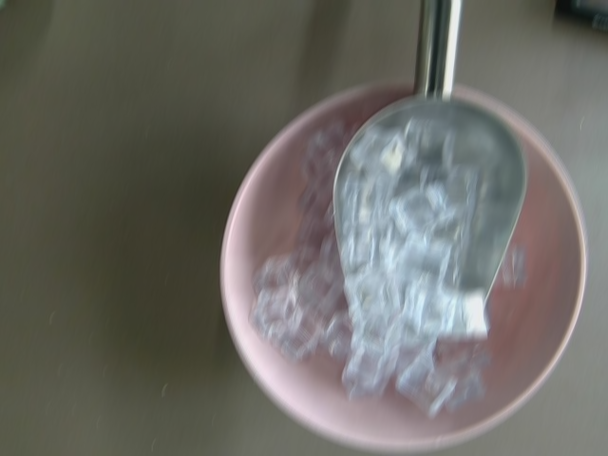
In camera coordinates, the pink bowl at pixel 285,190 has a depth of 11 inches.
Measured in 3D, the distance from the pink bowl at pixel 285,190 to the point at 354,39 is 5 inches.
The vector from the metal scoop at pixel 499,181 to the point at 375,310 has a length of 4 inches.
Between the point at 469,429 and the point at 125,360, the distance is 9 inches.
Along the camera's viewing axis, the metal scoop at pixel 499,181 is 9 inches out.
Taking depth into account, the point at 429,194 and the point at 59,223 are 10 inches apart.
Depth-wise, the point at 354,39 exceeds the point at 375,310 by 3 inches.
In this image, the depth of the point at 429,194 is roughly 9 inches.
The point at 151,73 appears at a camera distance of 12 inches.
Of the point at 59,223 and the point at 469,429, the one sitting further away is the point at 59,223.
